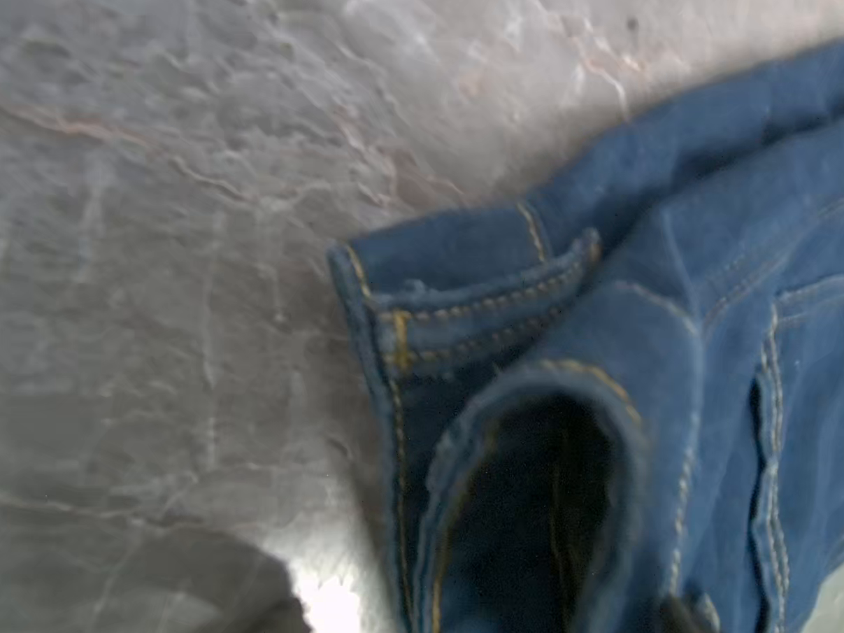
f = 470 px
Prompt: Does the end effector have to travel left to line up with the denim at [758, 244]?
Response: No.

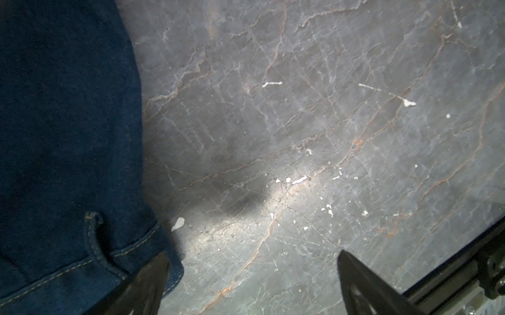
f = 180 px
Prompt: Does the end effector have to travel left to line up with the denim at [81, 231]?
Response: Yes.

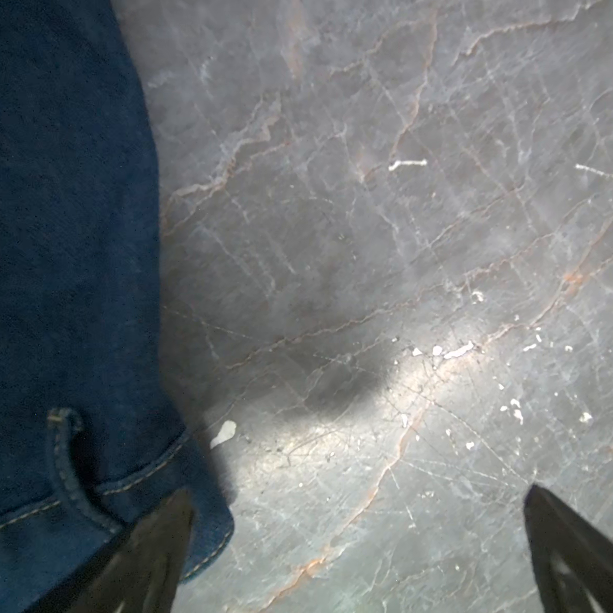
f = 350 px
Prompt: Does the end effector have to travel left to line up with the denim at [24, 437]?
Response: Yes.

